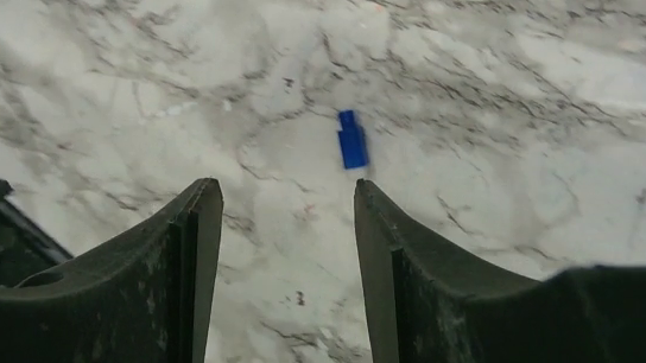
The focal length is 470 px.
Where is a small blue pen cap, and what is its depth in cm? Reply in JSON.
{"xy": [352, 137], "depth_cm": 26.3}
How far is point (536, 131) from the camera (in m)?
0.236
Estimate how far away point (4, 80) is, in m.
0.383
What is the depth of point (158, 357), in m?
0.085
